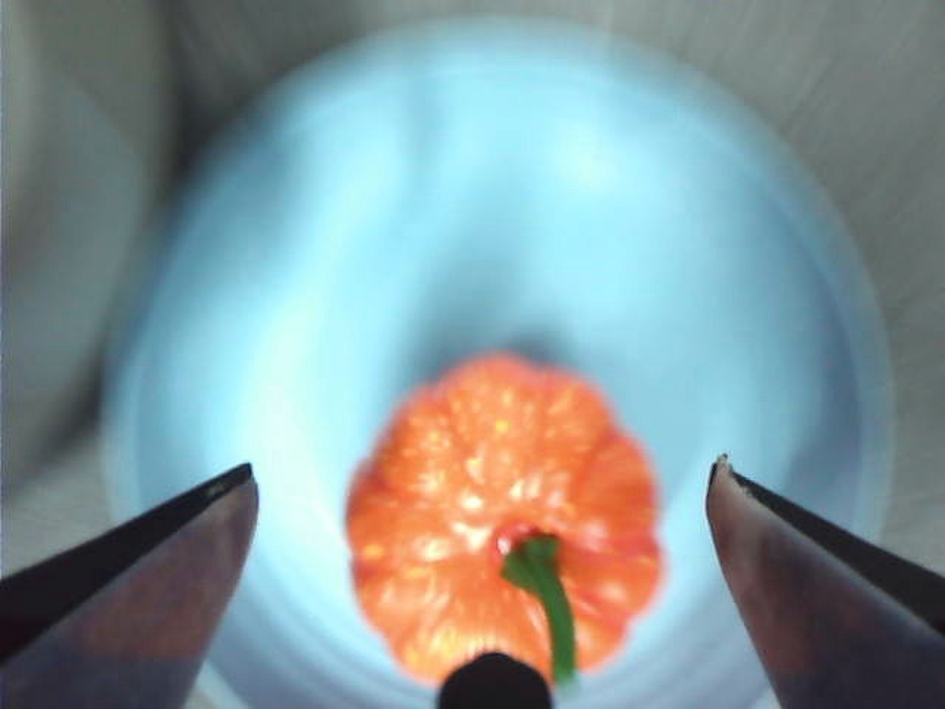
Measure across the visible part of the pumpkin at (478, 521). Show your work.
True size ≈ 6.9 cm
Edge pixels: (348, 534), (657, 505)
Apparent size = √((657 - 348)² + (534 - 505)²) = 310 px
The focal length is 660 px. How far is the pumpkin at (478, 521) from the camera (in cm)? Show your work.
Distance = focal length × true size / apparent size = 660 × 6.9 / 310 = 14.7 cm
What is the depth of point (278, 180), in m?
0.188
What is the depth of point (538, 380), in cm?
15.2
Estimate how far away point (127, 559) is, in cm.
9.1
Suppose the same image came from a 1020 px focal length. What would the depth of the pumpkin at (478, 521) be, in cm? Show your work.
Distance = focal length × true size / apparent size = 1020 × 6.9 / 310 = 22.7 cm
